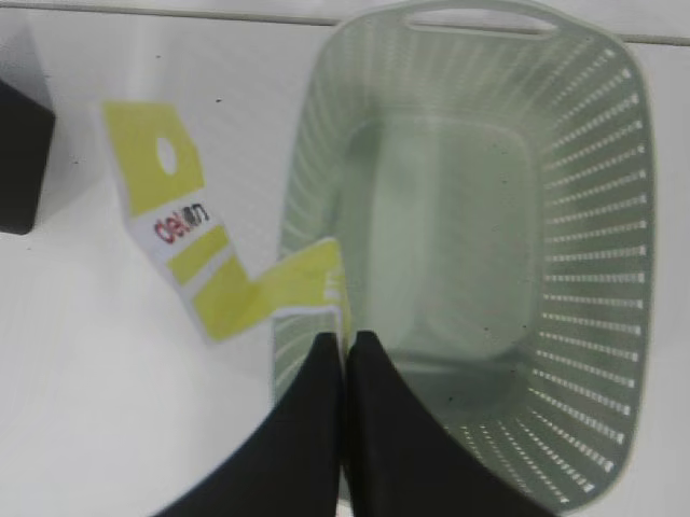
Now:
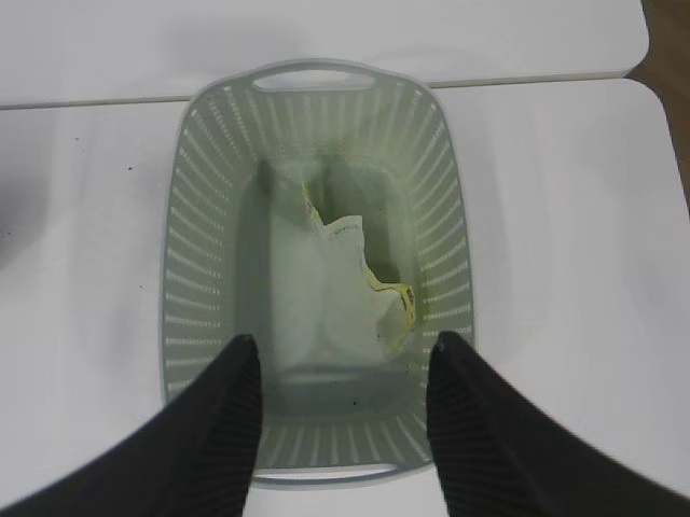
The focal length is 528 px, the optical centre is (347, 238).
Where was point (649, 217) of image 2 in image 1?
out of view
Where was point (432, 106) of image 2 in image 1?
[625, 71]
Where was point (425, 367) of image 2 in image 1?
[537, 372]
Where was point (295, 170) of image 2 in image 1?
[409, 124]
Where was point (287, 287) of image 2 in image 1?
[386, 259]
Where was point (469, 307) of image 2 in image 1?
[642, 329]
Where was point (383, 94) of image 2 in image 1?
[555, 48]
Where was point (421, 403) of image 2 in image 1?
[532, 413]
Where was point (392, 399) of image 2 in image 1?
[495, 400]
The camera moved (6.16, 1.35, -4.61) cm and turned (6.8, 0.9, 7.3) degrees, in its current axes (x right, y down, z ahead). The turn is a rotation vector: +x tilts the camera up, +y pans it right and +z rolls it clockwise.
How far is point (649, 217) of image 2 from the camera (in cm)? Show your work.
In image 1: out of view, so can't triangulate
Estimated depth ~ 36.7 cm
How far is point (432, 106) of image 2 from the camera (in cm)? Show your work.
In image 1: (625, 71)
Lens distortion: small
Without the rotation = (625, 71) rotated by (-6.8, -0.9, -7.3) degrees = (587, 107)
Shift in x = 587 - 432 = 155 px
Pixels from centre = 587 - 347 = 240 px
Depth = (focal length * move right - pixels from centre * move ahead) / shift = (528 * 6.16 - 240 * (-4.61)) / 155 = (3252.48 - (-1106.4)) / 155 = 4358.88 / 155 = 28.1 cm
